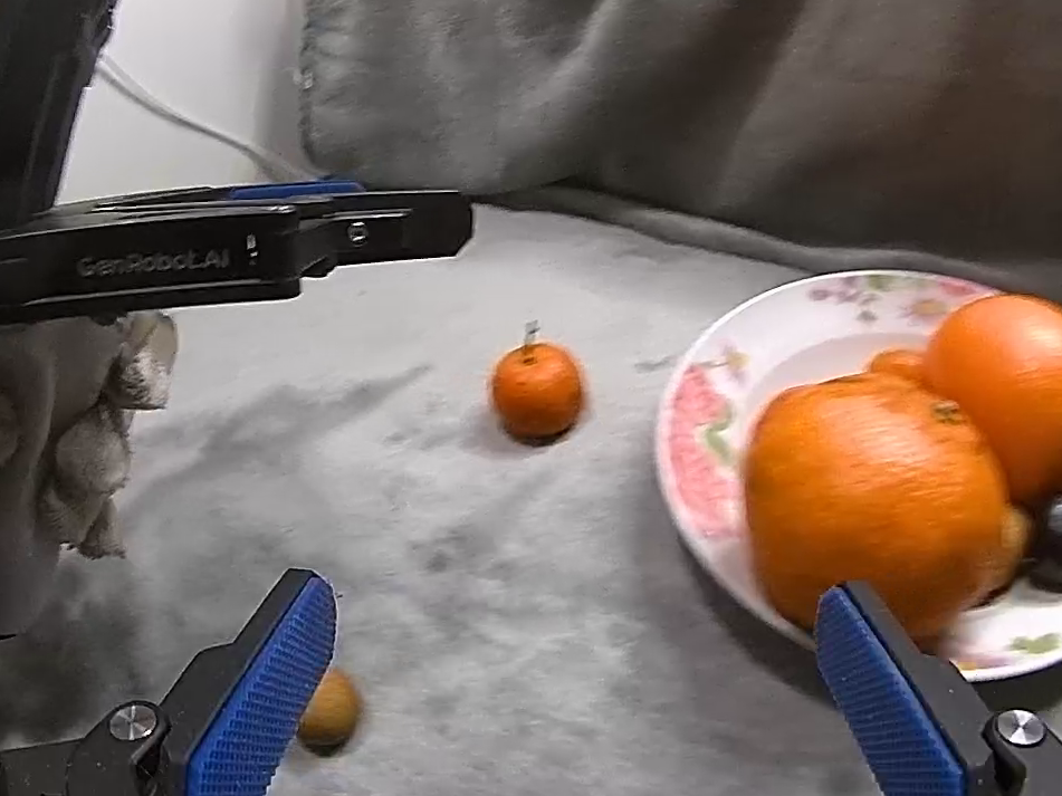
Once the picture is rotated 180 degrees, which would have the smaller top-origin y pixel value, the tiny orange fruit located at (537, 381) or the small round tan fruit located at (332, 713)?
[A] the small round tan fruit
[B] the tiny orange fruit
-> [A] the small round tan fruit
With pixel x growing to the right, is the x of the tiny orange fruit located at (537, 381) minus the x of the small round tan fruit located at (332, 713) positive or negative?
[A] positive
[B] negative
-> [A] positive
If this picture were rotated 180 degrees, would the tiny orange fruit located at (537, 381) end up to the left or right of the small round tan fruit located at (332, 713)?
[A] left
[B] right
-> [A] left
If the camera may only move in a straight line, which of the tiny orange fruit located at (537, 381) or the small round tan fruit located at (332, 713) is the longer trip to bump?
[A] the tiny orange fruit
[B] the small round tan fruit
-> [A] the tiny orange fruit
